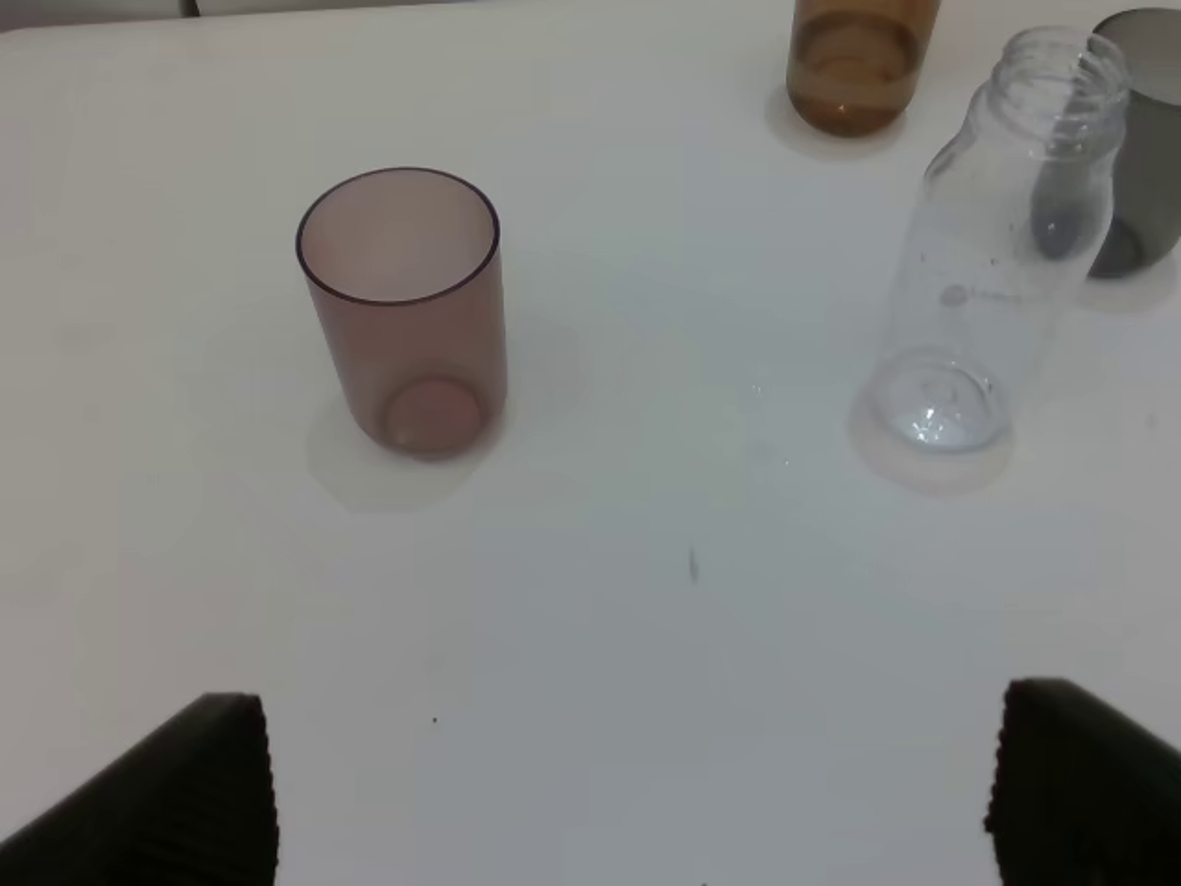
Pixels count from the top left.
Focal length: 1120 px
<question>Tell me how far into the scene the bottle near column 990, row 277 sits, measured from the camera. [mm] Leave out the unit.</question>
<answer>413</answer>
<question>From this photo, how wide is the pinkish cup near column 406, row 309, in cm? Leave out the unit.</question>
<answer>6.6</answer>
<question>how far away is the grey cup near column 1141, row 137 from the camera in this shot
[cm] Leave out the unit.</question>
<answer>45.6</answer>
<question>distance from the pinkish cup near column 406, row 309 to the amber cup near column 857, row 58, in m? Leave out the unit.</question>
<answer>0.289</answer>
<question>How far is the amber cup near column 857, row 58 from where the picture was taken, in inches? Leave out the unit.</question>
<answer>21.6</answer>
